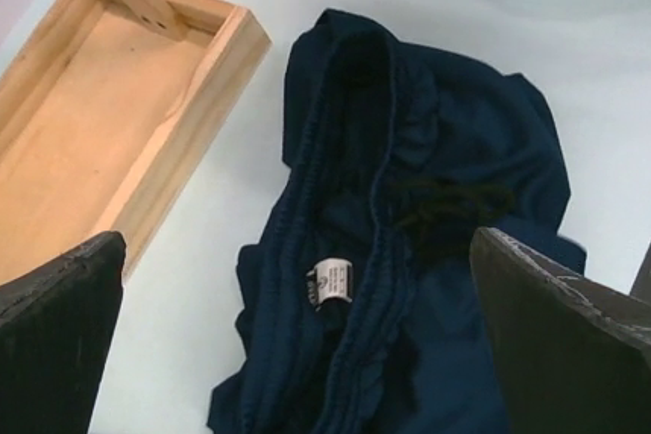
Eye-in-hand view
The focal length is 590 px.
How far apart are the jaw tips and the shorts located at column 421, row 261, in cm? Roughly 25.8 centimetres.
